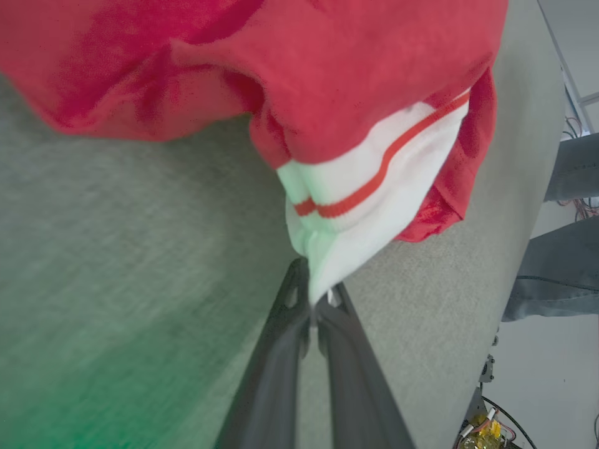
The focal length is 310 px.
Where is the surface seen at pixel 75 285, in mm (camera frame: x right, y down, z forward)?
(-59, 16, 82)

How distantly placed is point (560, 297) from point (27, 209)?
2.304 ft

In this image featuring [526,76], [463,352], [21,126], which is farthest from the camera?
[526,76]

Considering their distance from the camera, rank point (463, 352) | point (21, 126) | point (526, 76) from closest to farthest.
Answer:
point (21, 126) < point (463, 352) < point (526, 76)

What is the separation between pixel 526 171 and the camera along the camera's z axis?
244mm

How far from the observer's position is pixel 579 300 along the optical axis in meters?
0.490

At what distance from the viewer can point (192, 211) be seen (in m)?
0.098

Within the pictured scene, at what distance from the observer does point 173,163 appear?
0.096 metres

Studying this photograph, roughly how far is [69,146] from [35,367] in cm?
5.7

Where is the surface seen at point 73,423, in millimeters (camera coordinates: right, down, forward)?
(-58, 51, 80)

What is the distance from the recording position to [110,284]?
0.283 ft

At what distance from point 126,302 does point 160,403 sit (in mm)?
31

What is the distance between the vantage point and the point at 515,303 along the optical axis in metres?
0.596

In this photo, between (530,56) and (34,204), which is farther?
(530,56)

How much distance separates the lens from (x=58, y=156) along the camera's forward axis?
8.2cm

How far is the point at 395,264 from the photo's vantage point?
14.3cm

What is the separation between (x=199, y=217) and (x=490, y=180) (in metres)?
0.195

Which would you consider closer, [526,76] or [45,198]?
[45,198]

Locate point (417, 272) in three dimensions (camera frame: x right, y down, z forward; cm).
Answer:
(5.9, 2.4, 15.2)

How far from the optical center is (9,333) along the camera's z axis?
0.075 m

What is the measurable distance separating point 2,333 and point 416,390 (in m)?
0.161

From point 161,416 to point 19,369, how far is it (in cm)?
3.8

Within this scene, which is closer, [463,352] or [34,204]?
[34,204]
